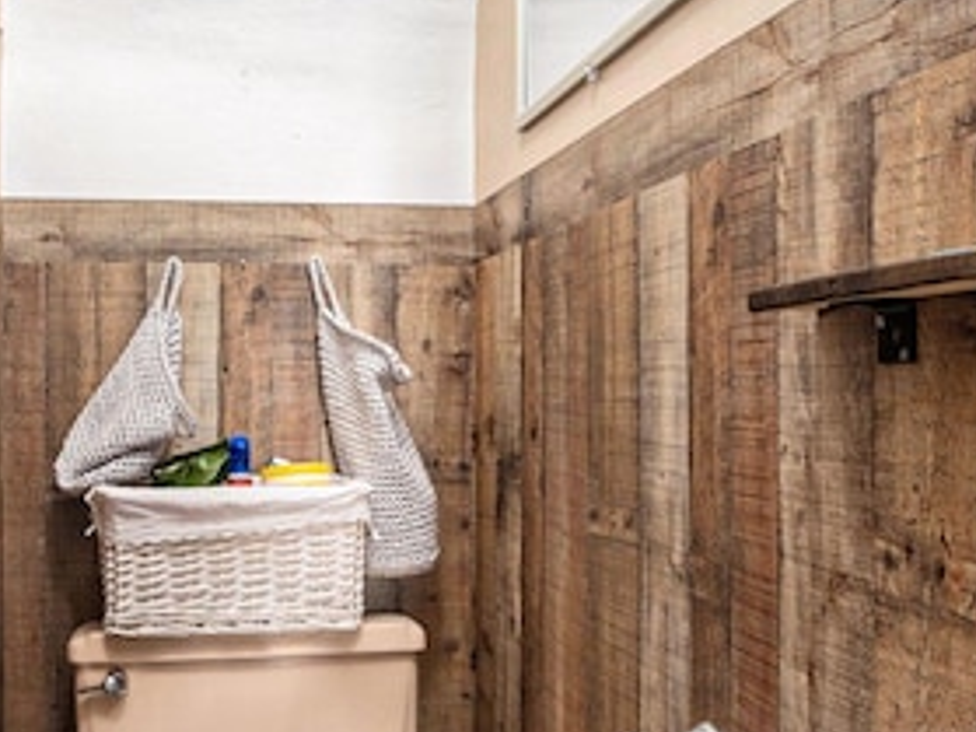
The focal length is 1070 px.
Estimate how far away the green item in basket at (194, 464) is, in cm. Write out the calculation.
Opposite edges: (150, 482), (230, 458)
True span ≈ 13.8 cm
Apparent span = √((230 - 150)² + (482 - 458)²) = 84 px
Depth = focal length × true span / apparent span = 1070 × 13.8 / 84 = 175.8 cm
